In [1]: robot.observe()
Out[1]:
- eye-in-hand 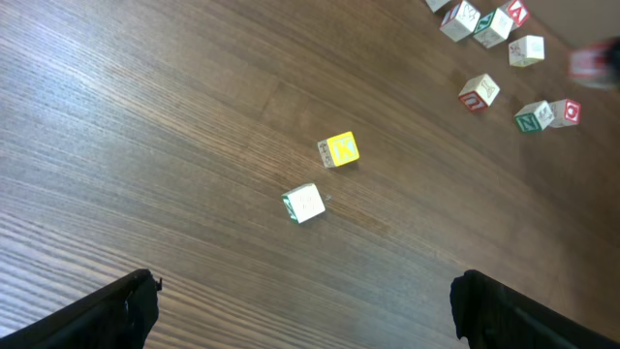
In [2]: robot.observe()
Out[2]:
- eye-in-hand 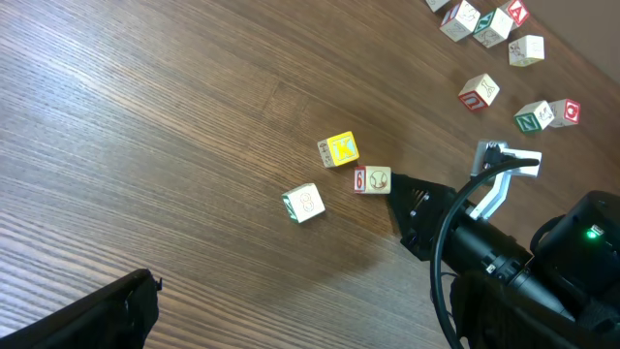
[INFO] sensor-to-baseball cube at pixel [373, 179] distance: 333 mm
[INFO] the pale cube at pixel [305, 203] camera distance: 307 mm
